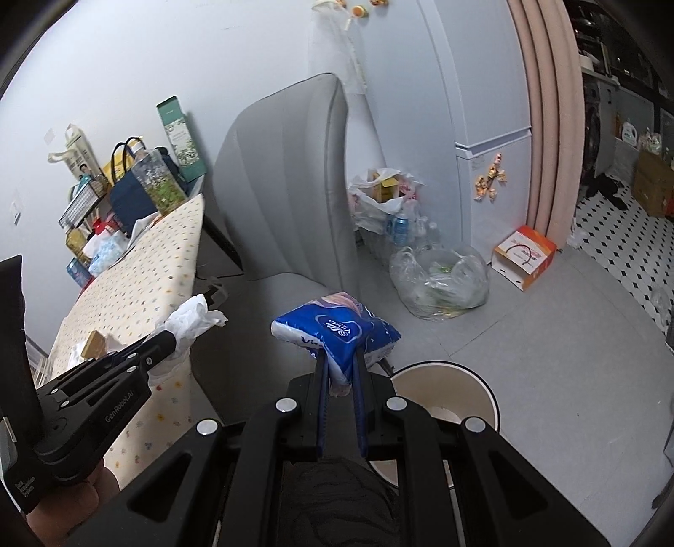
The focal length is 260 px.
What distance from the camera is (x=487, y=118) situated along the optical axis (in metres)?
0.573

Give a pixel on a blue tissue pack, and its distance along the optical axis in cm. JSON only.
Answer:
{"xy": [334, 328], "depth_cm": 12.4}

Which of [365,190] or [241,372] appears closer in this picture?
[241,372]

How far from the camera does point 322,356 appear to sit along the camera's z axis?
0.107m

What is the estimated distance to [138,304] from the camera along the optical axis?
297 mm

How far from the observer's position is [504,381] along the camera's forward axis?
701 mm

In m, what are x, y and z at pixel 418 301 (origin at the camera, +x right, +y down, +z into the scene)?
(0.302, 0.048, 0.923)

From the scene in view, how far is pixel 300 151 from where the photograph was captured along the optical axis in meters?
0.413

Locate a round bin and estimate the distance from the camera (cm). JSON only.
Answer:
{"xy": [446, 381], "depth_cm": 46.5}

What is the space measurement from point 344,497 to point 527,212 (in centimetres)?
128.4

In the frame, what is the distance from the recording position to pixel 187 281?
333 millimetres

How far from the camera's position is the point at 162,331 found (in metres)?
0.175

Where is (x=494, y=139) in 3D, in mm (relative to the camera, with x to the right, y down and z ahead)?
(522, -494, 631)

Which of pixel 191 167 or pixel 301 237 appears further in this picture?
pixel 191 167

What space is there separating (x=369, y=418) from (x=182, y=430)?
0.218 m

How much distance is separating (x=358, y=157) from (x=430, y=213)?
0.421 m

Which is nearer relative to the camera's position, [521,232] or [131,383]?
[131,383]

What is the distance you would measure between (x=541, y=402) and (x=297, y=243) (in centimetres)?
91.5

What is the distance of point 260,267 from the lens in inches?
28.31
